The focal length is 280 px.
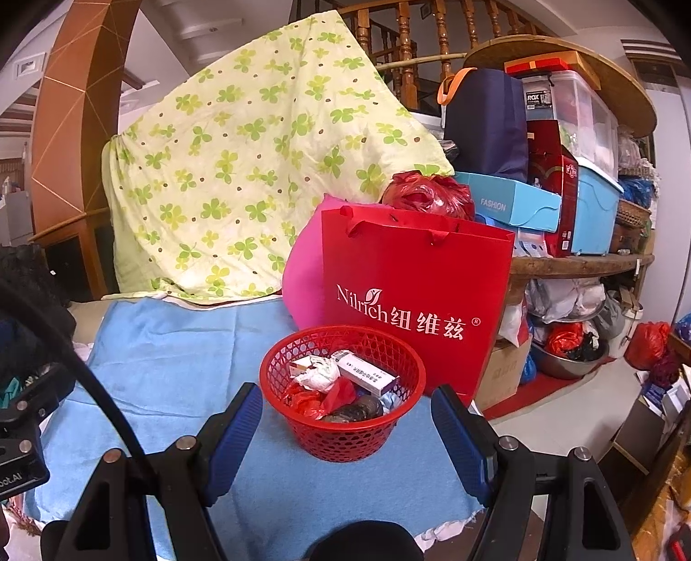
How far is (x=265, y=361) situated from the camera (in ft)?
1.297

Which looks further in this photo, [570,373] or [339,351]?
[570,373]

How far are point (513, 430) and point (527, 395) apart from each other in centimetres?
21.8

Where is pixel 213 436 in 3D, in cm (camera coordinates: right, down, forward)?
(-4.5, 5.2, 7.6)

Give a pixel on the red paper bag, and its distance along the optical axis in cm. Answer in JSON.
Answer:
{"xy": [415, 303], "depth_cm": 42.5}

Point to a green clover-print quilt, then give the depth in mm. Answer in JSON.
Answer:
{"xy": [258, 162], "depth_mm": 1088}

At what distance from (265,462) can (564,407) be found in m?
1.258

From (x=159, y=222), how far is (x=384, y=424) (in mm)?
1178

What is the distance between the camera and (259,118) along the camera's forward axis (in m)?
1.038

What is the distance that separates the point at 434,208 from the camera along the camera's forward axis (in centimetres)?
55.2

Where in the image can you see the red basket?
(344, 437)

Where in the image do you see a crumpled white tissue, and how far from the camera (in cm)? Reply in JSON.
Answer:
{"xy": [319, 374], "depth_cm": 39.5}

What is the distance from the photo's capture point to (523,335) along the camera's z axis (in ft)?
2.767

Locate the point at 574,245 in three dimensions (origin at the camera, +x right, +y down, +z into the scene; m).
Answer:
(0.725, -0.136, 0.666)

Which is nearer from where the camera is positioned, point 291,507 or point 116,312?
point 291,507

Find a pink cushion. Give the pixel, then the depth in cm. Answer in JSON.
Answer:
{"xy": [305, 280], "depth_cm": 68.4}

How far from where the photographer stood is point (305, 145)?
899 millimetres

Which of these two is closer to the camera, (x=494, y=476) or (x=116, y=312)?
(x=494, y=476)

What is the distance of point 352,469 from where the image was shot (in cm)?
35.1

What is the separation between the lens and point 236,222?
1.118 m

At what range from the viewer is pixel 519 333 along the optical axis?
0.827 m

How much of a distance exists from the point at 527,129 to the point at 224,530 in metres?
1.157

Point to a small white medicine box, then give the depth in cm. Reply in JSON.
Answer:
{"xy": [366, 376], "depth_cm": 42.0}
